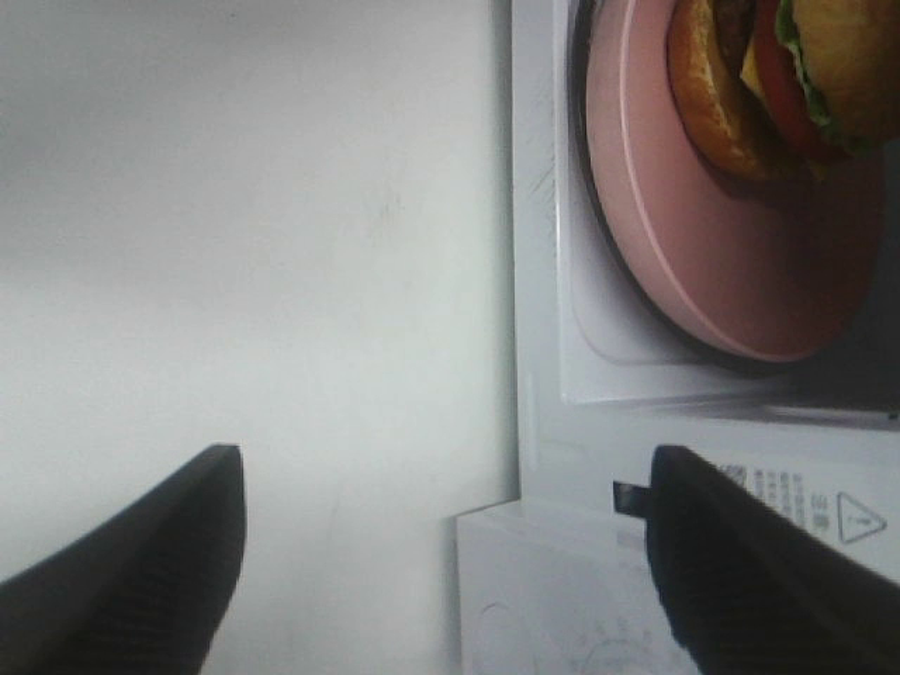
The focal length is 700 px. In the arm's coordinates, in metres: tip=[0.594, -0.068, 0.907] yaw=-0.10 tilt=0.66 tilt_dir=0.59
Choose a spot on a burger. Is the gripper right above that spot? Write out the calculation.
Burger: pixel (788, 72)
Going straight down, the gripper lands at: (216, 409)
Offset right in the image ~ 0.184 m
Offset up in the image ~ 0.128 m
Image right, in the arm's axes = (cos(yaw), sin(yaw)) = (cos(-0.10), sin(-0.10)) = (0.995, -0.100)
Image up, in the arm's axes = (-sin(yaw), cos(yaw)) = (0.100, 0.995)
Move = offset right * image right + offset up * image up = 0.184 * (0.995, -0.100) + 0.128 * (0.100, 0.995) = (0.196, 0.109) m
New position = tip + move = (0.594, -0.068) + (0.196, 0.109) = (0.790, 0.041) m
Distance to move = sqrt(0.196**2 + 0.109**2) = 0.224 m
Lined up (within 0.02 m)? 0.224 >= 0.02, so no
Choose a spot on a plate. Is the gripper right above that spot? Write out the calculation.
Plate: pixel (703, 239)
Going straight down, the gripper lands at: (216, 409)
Offset right in the image ~ 0.203 m
Offset up in the image ~ 0.072 m
Image right, in the arm's axes = (cos(yaw), sin(yaw)) = (cos(-0.10), sin(-0.10)) = (0.995, -0.100)
Image up, in the arm's axes = (-sin(yaw), cos(yaw)) = (0.100, 0.995)
Move = offset right * image right + offset up * image up = 0.203 * (0.995, -0.100) + 0.072 * (0.100, 0.995) = (0.209, 0.051) m
New position = tip + move = (0.594, -0.068) + (0.209, 0.051) = (0.803, -0.017) m
Distance to move = sqrt(0.209**2 + 0.051**2) = 0.215 m
Lined up (within 0.02 m)? 0.215 >= 0.02, so no
